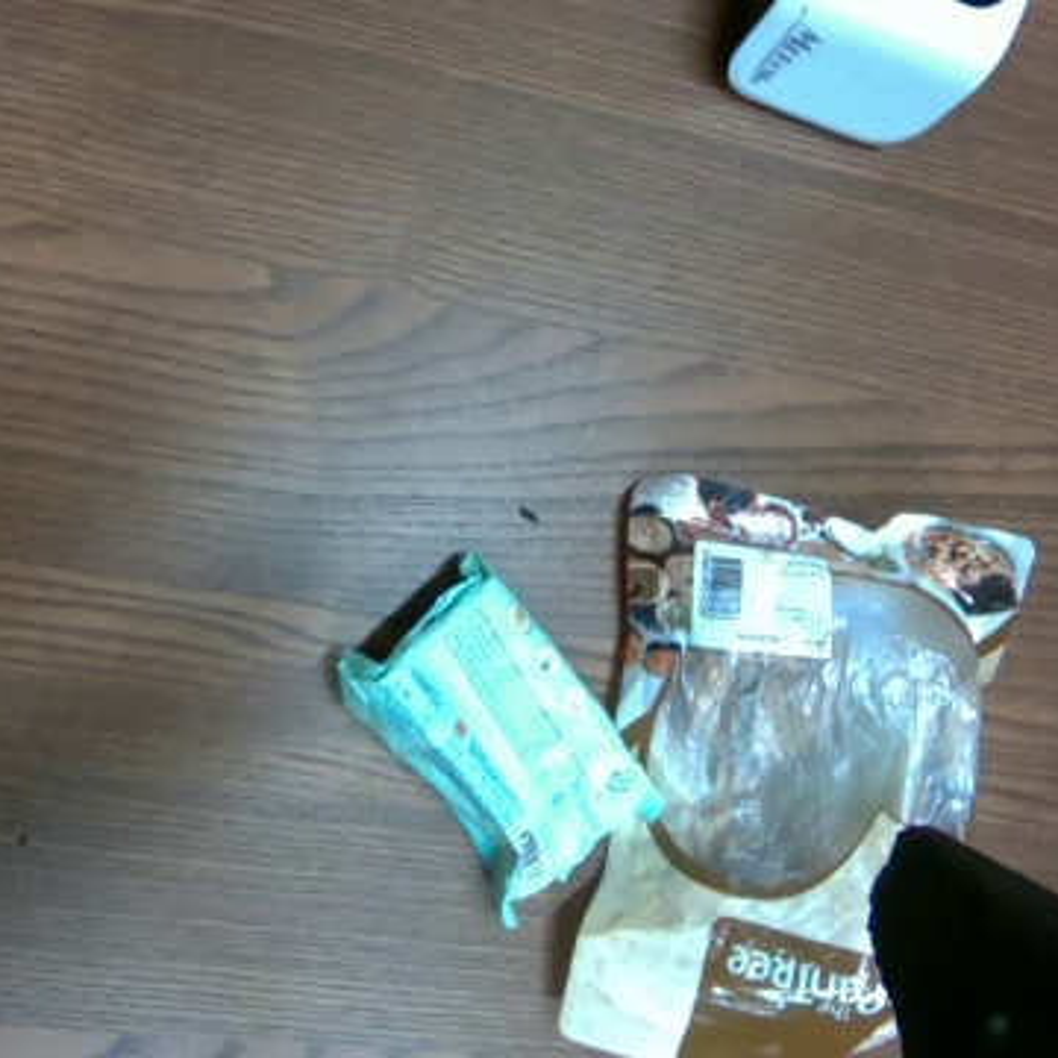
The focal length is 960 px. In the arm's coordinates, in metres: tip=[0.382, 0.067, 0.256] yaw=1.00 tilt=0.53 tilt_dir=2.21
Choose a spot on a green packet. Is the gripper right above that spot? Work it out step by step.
Green packet: pixel (459, 686)
Going straight down, the gripper lands at: (266, 645)
Error right in the image ≈ 0.066 m
Error up in the image ≈ -0.012 m
Image right, in the arm's axes = (cos(yaw), sin(yaw)) = (cos(1.00), sin(1.00)) = (0.540, 0.841)
Image up, in the arm's axes = (-sin(yaw), cos(yaw)) = (-0.841, 0.540)
Move = error right · image right + error up · image up = 0.066 · (0.540, 0.841) + (-0.012) · (-0.841, 0.540) = (0.046, 0.049) m
New position = tip + move = (0.382, 0.067) + (0.046, 0.049) = (0.428, 0.116) m
Length of the move = √(0.046² + 0.049²) = 0.067 m
Lined up (within 0.02 m)? 0.067 ≥ 0.02, so no
